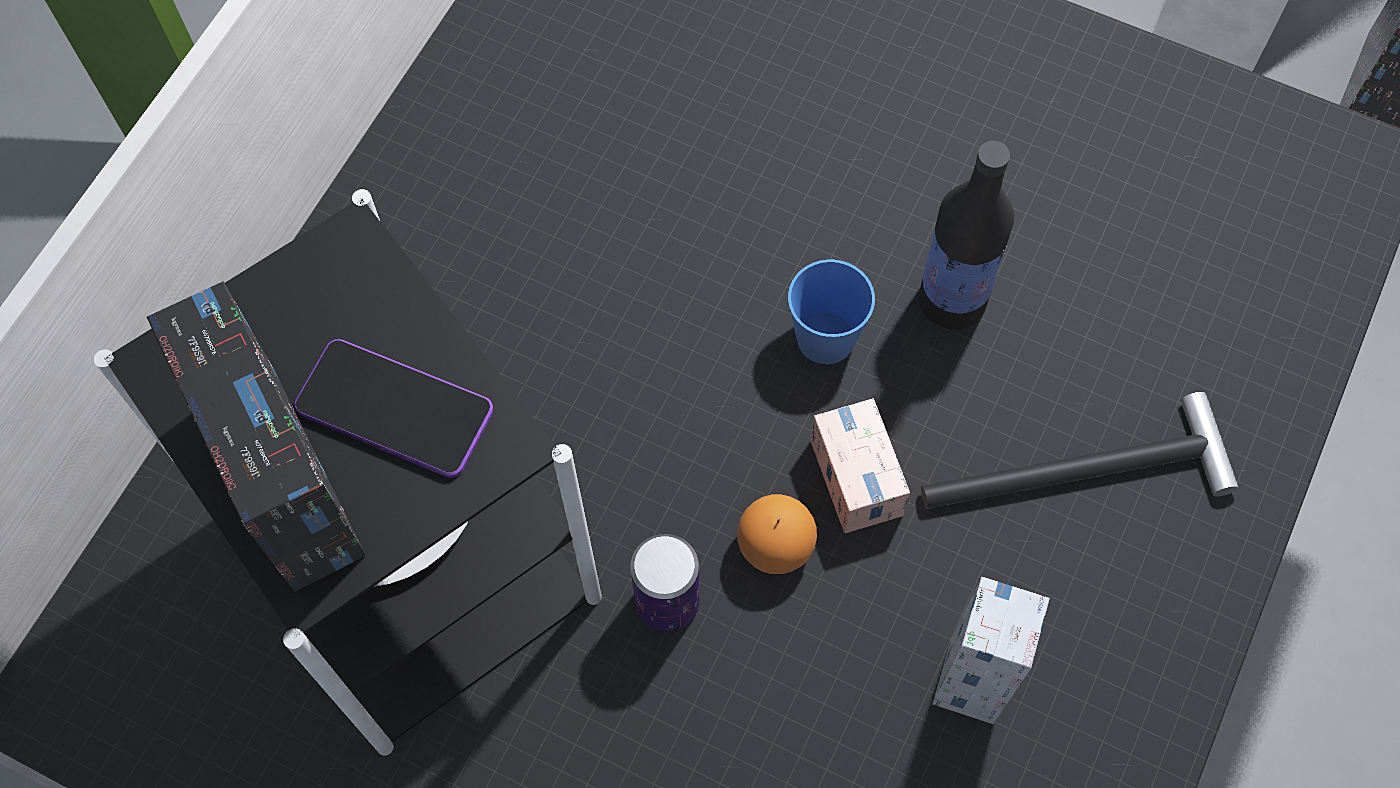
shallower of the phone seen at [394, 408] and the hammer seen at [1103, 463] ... phone
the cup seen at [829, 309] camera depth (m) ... 1.9
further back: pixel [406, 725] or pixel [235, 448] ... pixel [406, 725]
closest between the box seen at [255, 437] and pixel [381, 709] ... box seen at [255, 437]
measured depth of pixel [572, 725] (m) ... 1.7
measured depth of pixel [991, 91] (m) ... 2.0
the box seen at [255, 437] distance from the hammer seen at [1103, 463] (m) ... 0.9
